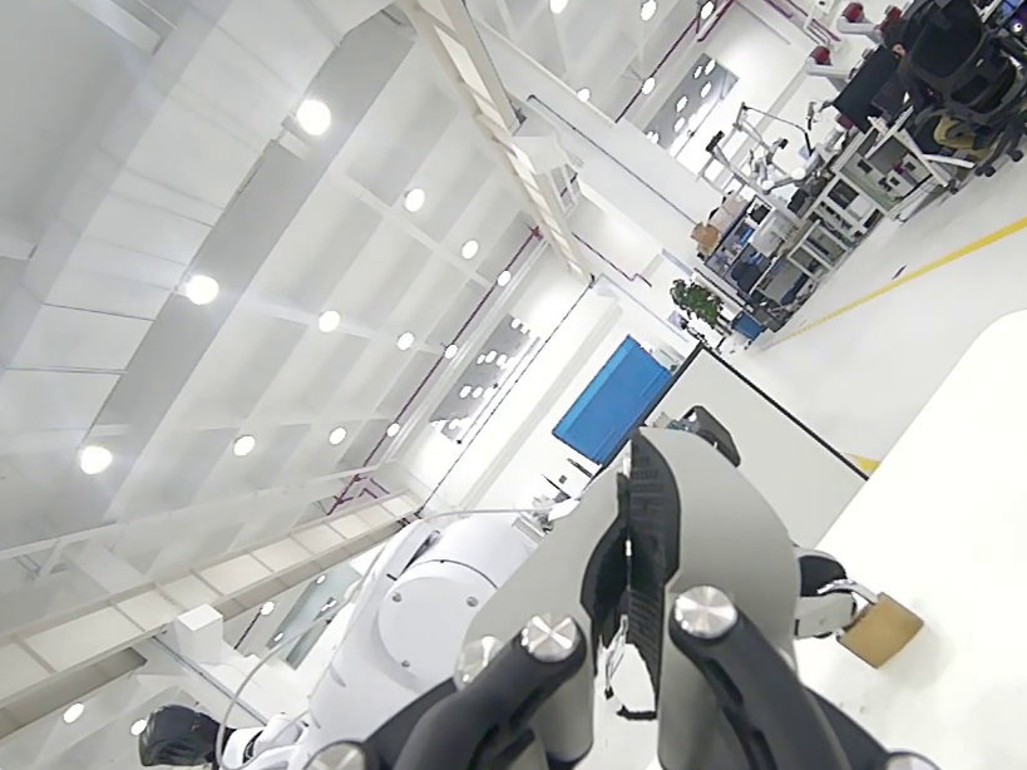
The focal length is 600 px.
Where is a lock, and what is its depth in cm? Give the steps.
Position in the image: (883, 630)
Endpoints: (845, 646), (883, 593)
Span in the image = √((883 − 845)² + (646 − 593)²) = 65 px
Actual span ≈ 4.1 cm
Distance = focal length × actual span ÷ span in the image = 600 × 4.1 ÷ 65 = 37.8 cm
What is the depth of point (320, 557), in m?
6.303
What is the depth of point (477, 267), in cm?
668.5
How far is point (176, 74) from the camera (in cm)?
313.3
